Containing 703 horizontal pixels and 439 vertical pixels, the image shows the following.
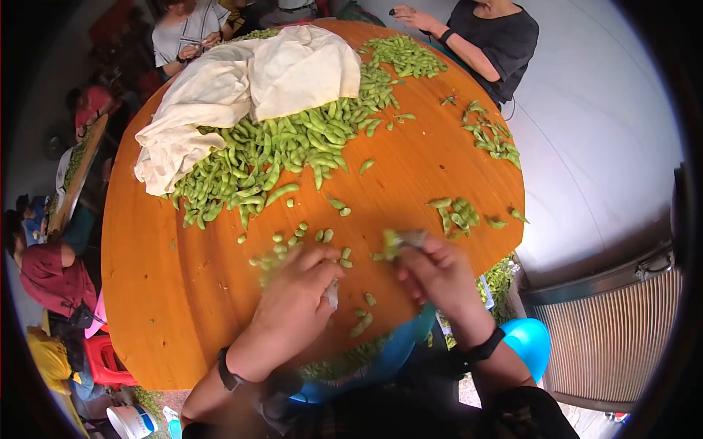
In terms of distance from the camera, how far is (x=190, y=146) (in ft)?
0.975

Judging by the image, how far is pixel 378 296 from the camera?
0.293m

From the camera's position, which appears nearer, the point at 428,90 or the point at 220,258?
the point at 220,258

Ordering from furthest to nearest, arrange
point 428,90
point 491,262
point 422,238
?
point 428,90, point 491,262, point 422,238

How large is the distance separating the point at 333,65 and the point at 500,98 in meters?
0.730

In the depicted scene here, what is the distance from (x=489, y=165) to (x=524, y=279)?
3.767 feet

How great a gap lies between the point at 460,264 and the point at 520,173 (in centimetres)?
30.7

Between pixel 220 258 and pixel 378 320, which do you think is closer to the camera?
pixel 378 320

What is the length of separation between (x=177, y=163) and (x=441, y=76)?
2.091ft

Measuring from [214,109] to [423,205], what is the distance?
0.372m

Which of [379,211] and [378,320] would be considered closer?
[378,320]

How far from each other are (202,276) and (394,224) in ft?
1.058

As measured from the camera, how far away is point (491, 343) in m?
0.205

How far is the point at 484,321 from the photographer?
20.7 centimetres

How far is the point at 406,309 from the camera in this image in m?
0.285

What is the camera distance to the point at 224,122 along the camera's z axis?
0.306 meters

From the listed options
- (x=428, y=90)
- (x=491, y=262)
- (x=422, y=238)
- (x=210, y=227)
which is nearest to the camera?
(x=422, y=238)

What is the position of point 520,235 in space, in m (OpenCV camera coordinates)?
(0.311, 0.030, 0.318)

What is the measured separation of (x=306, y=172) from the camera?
1.203 ft

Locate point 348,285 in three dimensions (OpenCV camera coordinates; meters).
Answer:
(0.002, 0.091, 0.299)

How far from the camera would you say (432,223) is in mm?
328

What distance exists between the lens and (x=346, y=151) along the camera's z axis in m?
0.380

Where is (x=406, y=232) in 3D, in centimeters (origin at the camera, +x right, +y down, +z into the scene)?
(7.2, 1.7, 26.8)
